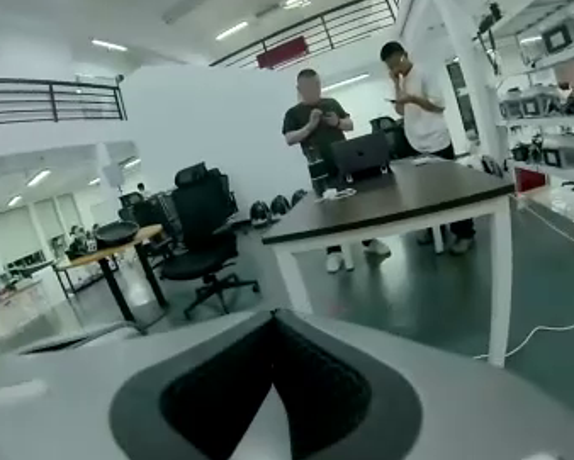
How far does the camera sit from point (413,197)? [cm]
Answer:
74.5 cm
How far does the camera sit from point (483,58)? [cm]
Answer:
183.0 cm
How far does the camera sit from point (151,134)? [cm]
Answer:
396.2 cm
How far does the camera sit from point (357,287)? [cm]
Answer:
167.9 cm
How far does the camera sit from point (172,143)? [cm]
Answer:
394.3 cm
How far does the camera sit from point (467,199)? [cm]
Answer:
59.7 cm
